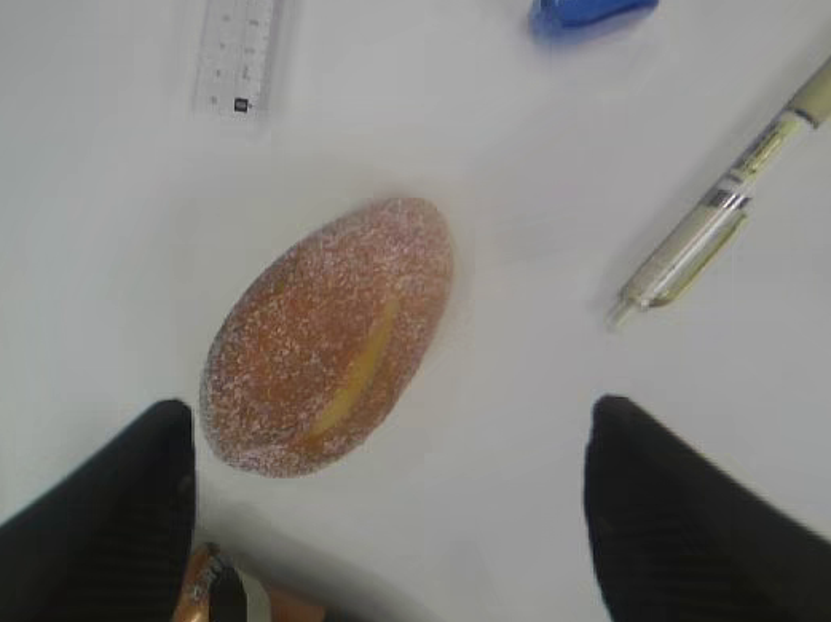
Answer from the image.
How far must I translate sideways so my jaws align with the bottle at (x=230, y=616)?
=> My estimate is 5.3 centimetres left.
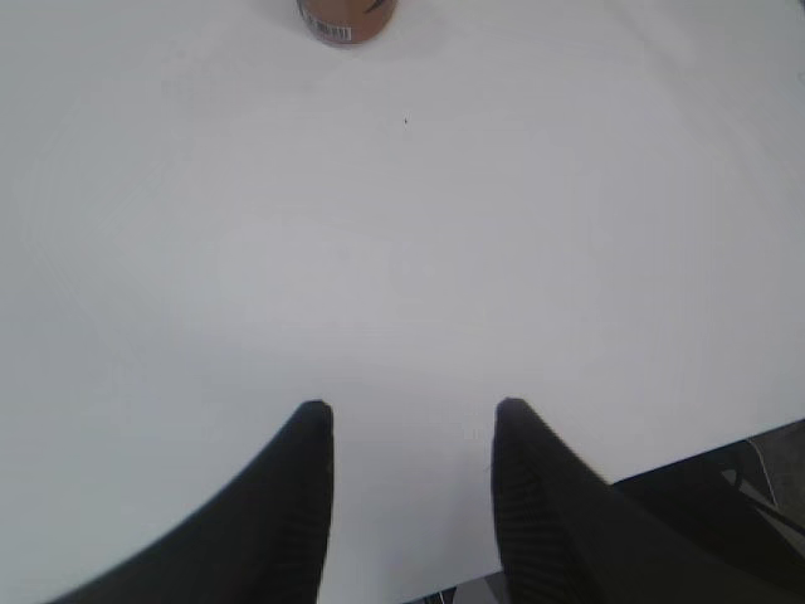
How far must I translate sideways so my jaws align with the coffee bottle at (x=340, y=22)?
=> My estimate is 3.7 centimetres left.
